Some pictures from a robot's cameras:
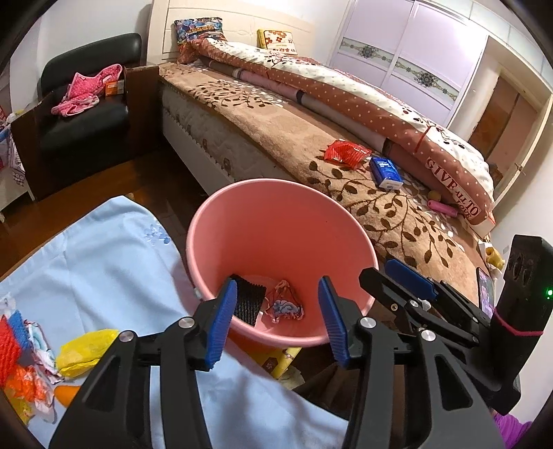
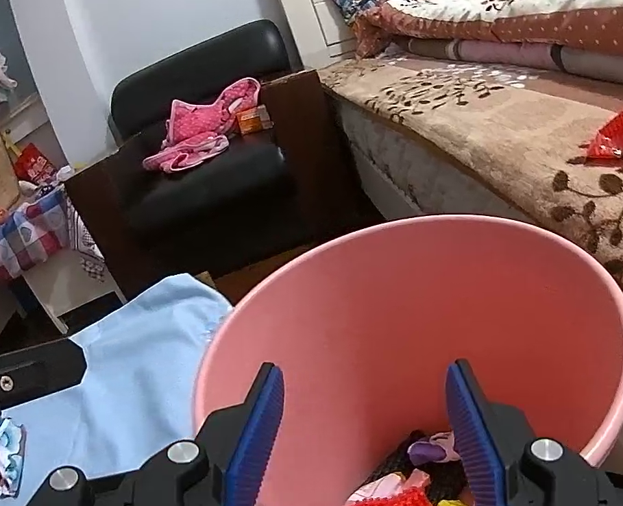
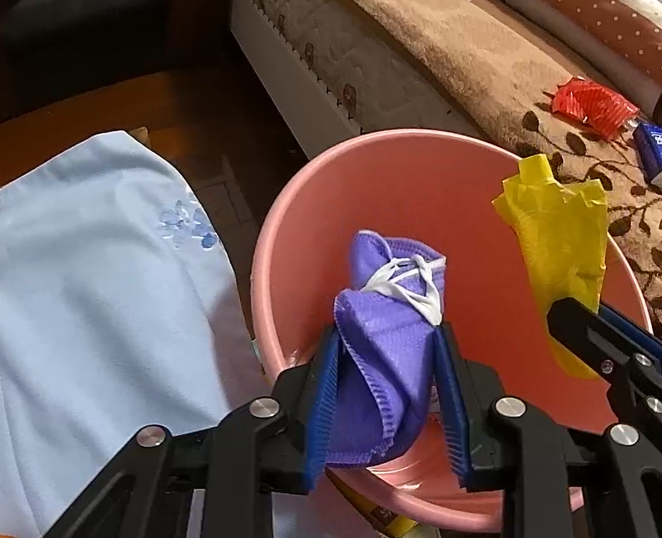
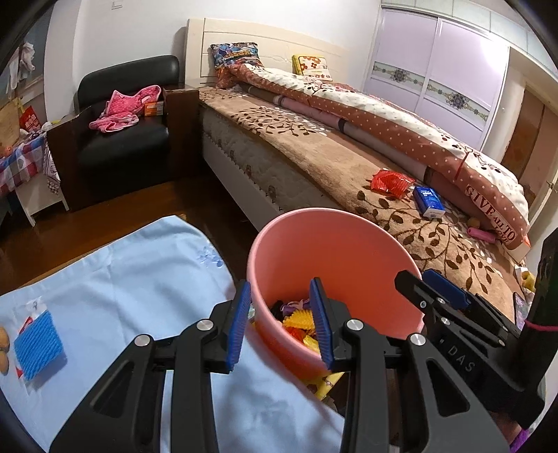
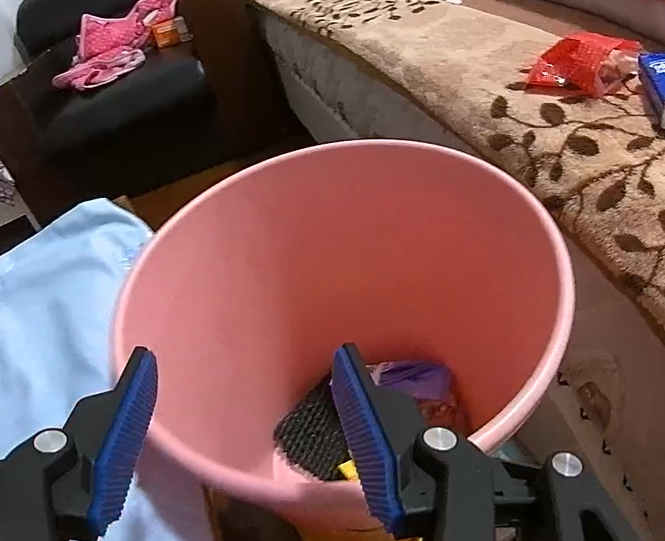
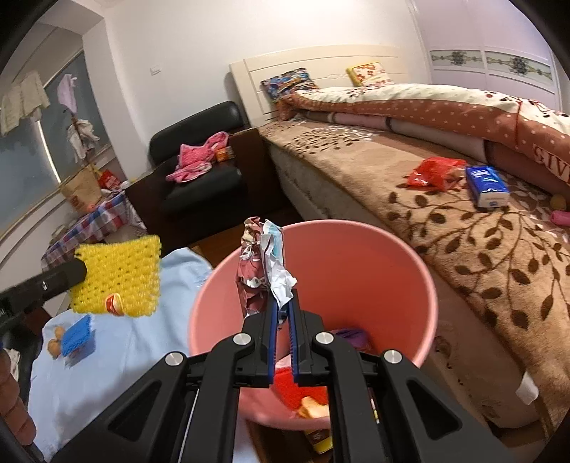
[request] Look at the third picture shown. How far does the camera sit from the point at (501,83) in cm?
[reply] Maybe 33.3 cm.
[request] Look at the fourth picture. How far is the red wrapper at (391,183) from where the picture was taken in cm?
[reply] It's about 40.0 cm away.
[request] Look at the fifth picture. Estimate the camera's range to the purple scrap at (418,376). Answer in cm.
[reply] 36.7 cm from the camera.
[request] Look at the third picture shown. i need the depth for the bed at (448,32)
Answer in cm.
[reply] Maybe 38.1 cm.
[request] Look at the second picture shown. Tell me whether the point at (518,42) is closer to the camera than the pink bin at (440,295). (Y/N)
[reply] N.
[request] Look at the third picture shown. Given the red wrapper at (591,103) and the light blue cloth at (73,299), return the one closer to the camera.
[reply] That would be the light blue cloth.
